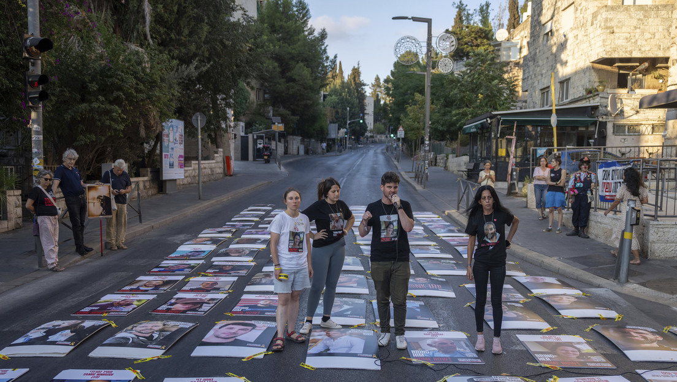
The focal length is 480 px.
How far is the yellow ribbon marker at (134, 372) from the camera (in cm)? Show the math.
Opposite edges: (128, 367), (144, 379)
True size across the view ≈ 17.0 cm
Size in pixels = √((144 − 128)² + (379 − 367)²) = 20 px
Distance = focal length × true size ÷ size in pixels = 480 × 17.0 ÷ 20 = 408.0 cm
